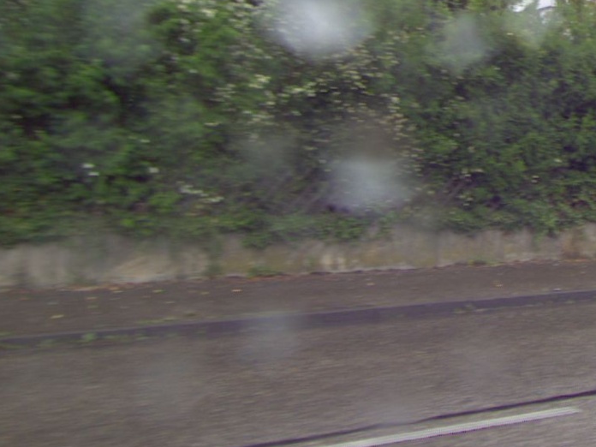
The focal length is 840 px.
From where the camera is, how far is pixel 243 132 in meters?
10.9

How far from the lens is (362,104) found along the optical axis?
994 cm

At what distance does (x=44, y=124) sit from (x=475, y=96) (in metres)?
4.78

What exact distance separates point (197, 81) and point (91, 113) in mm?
1145

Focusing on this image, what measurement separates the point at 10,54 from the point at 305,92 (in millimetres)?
2914

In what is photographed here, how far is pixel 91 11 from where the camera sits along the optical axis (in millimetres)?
8917

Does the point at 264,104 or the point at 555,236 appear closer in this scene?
the point at 264,104

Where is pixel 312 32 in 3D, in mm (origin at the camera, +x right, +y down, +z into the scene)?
(162, -2046, 9585)

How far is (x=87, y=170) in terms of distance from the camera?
9108 mm

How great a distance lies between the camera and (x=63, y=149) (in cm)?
938

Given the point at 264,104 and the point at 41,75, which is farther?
the point at 264,104

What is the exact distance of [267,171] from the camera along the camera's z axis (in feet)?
32.1

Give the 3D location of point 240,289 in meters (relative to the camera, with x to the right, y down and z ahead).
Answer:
(-0.58, 0.67, 9.63)

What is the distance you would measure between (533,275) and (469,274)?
1261 mm

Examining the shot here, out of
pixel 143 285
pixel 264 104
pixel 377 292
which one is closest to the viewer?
pixel 377 292

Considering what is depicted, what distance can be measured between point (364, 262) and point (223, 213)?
68.4 inches

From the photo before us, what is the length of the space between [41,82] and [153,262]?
2033 mm

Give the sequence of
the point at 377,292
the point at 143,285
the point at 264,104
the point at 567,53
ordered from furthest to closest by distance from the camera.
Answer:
1. the point at 567,53
2. the point at 264,104
3. the point at 143,285
4. the point at 377,292

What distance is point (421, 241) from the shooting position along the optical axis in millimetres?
10425

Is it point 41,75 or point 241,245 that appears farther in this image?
point 241,245

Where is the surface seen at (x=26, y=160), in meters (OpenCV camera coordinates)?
(-2.54, -0.61, 9.07)

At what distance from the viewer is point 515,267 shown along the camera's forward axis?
35.0 feet

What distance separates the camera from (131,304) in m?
9.38
